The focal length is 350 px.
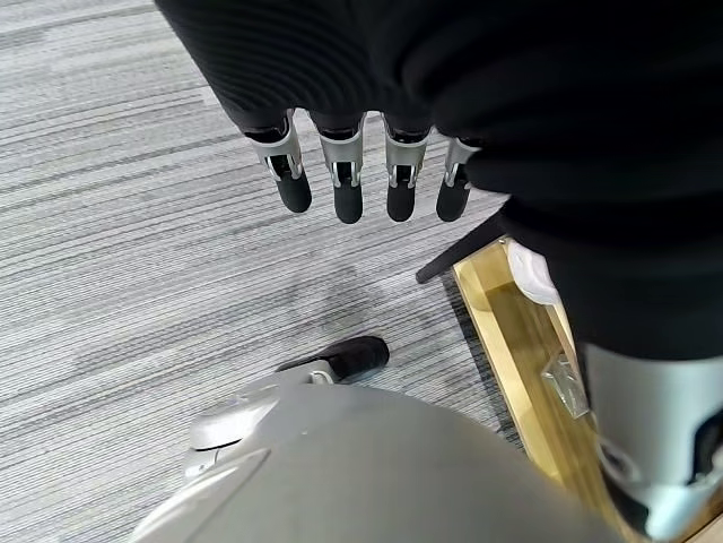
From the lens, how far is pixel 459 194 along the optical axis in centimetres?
16.9

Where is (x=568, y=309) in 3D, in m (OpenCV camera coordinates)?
(0.038, 0.003, 0.067)

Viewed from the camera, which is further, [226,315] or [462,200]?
[226,315]

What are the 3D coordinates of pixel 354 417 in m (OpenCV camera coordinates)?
(-0.007, 0.059, 0.166)

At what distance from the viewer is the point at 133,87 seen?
589 millimetres

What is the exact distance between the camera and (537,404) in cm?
49.5

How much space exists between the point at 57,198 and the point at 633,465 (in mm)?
731

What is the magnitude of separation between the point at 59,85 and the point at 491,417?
894mm

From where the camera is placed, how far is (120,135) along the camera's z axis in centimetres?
57.2

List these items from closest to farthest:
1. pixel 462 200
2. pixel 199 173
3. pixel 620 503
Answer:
pixel 620 503 → pixel 462 200 → pixel 199 173

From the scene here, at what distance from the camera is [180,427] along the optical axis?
520mm

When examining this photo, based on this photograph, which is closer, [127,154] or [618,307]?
[618,307]

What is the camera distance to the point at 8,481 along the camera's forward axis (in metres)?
0.477

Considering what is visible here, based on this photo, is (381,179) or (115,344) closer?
(115,344)

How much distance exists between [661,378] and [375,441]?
0.350ft

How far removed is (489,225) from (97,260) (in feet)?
1.843

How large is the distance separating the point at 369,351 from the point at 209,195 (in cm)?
36.5

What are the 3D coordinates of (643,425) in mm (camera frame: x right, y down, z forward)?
(51, 25, 66)

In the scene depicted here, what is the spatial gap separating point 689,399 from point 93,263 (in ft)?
2.200

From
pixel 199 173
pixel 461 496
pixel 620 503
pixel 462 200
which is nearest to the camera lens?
pixel 620 503

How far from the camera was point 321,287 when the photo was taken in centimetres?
58.4

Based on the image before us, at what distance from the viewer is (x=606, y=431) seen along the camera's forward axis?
7.4 centimetres

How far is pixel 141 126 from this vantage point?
58.0cm
